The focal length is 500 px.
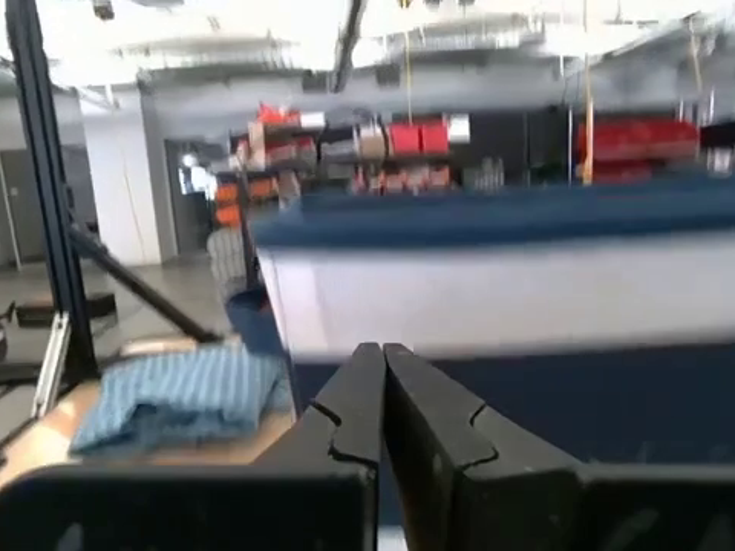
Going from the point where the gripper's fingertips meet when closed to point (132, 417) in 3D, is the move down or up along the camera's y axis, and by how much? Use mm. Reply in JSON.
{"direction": "down", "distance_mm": 129}

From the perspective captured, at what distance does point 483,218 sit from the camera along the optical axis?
13.6 centimetres

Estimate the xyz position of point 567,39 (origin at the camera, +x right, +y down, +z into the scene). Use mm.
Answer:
(1719, -2048, 4414)

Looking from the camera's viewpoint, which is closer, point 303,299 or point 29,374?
point 303,299

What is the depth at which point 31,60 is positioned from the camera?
62.5cm

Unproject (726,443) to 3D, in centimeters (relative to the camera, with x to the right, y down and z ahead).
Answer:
(11.5, 5.4, 16.7)

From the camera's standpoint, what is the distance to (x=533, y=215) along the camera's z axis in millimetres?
137

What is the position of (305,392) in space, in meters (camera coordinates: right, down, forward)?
(-0.019, 0.035, 0.146)

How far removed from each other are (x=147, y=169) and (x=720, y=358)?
5.235 meters

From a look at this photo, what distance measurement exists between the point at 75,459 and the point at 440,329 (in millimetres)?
505

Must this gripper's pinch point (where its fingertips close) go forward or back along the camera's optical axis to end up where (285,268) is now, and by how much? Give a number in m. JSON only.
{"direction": "forward", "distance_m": 0.028}

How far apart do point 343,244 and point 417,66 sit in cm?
482.5

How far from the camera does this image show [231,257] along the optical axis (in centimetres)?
262.6

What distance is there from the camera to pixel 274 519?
3.5 cm

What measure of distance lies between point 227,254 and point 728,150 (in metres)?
3.657

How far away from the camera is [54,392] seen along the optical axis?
63.6 cm

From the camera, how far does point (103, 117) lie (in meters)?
4.656

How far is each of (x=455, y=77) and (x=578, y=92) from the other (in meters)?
1.091

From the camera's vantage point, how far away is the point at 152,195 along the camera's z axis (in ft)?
15.707

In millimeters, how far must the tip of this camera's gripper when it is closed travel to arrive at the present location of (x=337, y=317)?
35

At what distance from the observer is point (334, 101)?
465.5 centimetres

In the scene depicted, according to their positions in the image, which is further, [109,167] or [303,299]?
[109,167]

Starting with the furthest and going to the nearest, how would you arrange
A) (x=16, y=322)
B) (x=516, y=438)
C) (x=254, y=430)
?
1. (x=16, y=322)
2. (x=254, y=430)
3. (x=516, y=438)

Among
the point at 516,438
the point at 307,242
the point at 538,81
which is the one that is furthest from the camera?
the point at 538,81

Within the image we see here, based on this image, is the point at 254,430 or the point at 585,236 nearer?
the point at 585,236

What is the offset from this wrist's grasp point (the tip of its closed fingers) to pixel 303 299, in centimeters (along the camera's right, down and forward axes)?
(-2.0, -1.2, 3.2)

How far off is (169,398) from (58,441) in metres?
0.169
